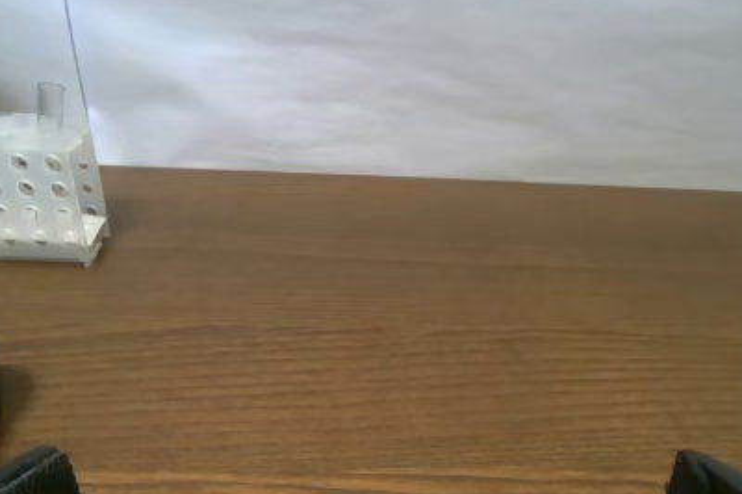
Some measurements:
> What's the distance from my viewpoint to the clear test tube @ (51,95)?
54.3 centimeters
